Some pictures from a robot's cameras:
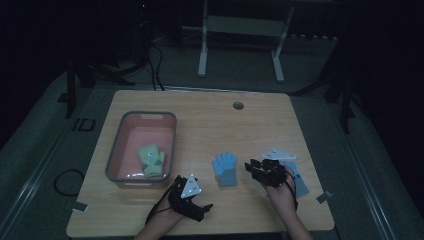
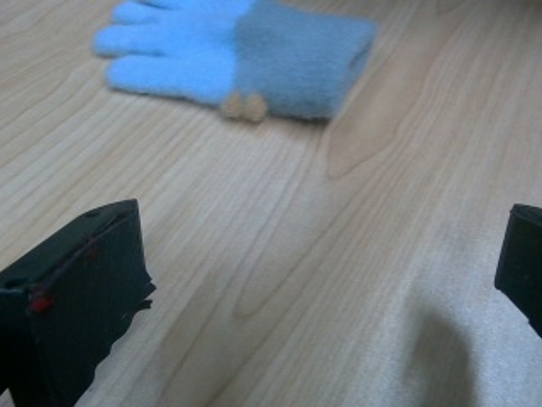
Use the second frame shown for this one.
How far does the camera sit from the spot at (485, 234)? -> Roughly 118 millimeters from the viewpoint.
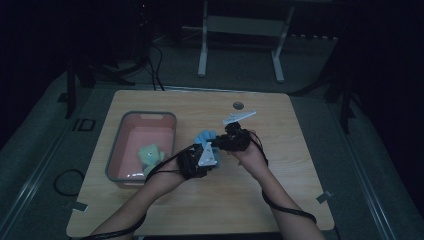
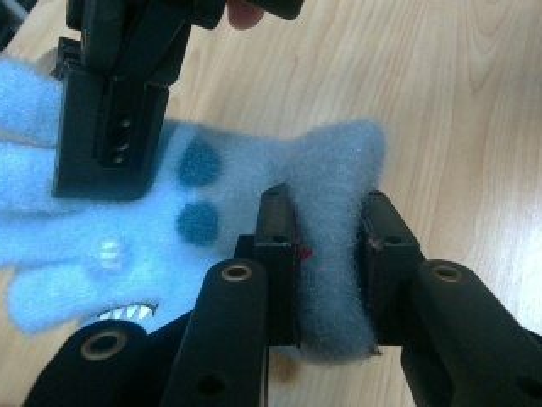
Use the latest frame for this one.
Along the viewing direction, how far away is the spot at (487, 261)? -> That's 188 millimeters.
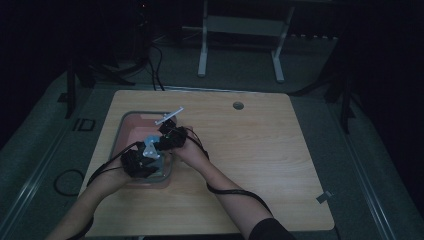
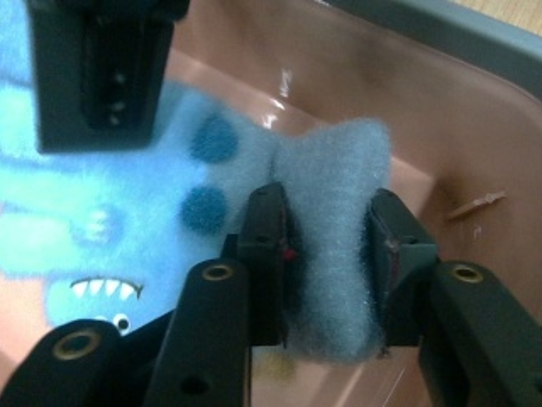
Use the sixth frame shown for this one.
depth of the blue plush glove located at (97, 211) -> I'd say 94 millimeters.
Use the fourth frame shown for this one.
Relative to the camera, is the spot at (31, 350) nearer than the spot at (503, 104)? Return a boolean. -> false
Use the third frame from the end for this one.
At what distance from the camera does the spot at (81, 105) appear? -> It's roughly 103 millimeters from the lens.
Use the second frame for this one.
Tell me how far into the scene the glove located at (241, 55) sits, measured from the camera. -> 153 millimeters or so.
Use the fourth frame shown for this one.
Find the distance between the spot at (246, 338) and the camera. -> The depth is 55 millimeters.
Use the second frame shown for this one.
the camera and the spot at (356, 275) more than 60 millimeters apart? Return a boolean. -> true
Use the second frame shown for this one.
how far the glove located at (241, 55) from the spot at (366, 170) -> approx 71 millimeters
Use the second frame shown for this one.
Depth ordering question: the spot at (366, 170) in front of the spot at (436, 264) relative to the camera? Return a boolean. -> false
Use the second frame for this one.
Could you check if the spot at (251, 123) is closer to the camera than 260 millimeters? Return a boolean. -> true
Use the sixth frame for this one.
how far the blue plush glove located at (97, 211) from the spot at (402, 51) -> Close to 89 millimeters.
